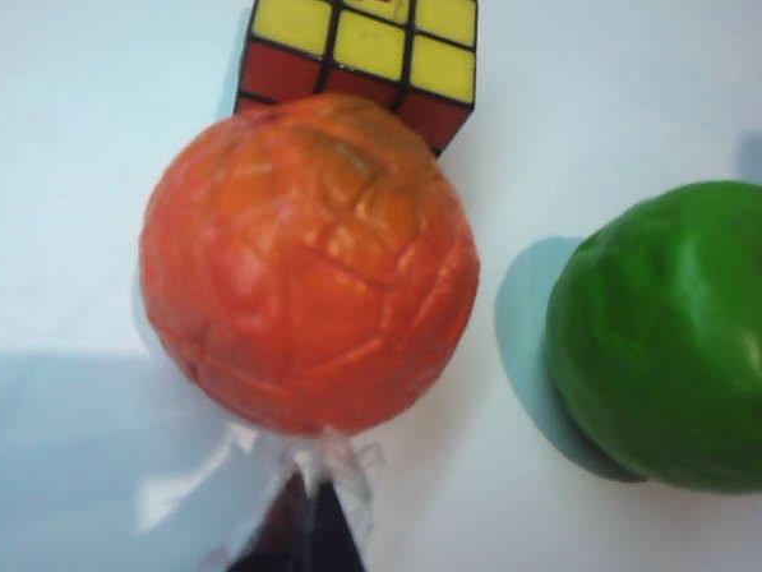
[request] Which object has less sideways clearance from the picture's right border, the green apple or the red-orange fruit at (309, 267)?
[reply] the green apple
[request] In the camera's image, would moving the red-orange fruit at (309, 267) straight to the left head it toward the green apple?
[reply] no
